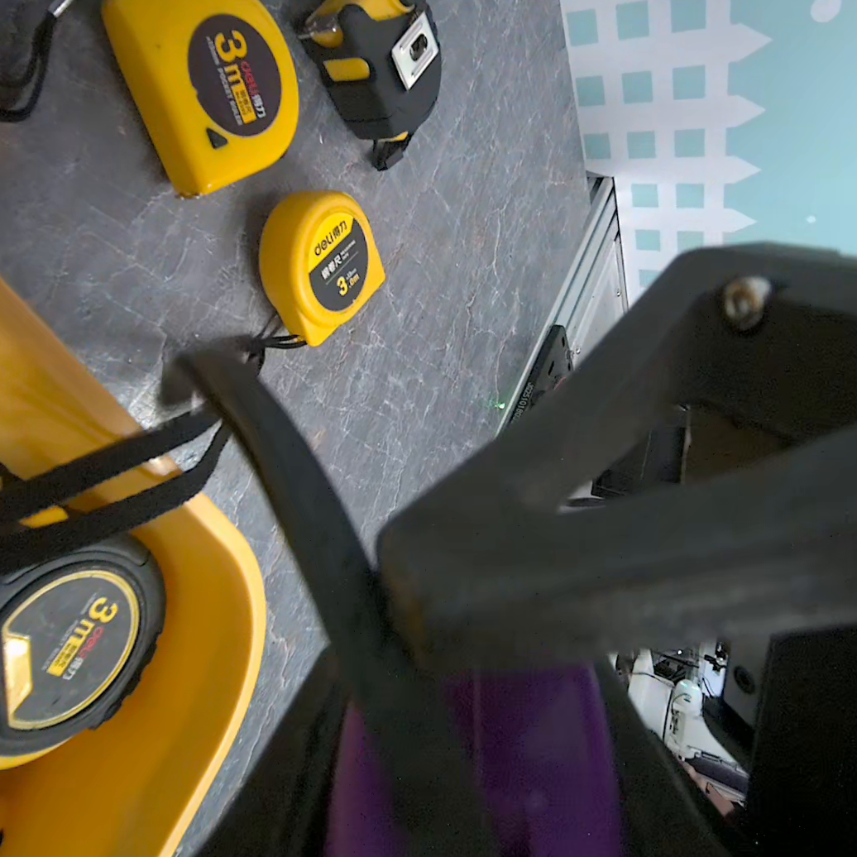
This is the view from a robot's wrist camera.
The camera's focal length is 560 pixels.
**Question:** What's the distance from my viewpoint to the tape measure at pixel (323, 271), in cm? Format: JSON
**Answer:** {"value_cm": 23.7}

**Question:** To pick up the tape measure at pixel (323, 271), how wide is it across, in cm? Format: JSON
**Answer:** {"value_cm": 5.6}

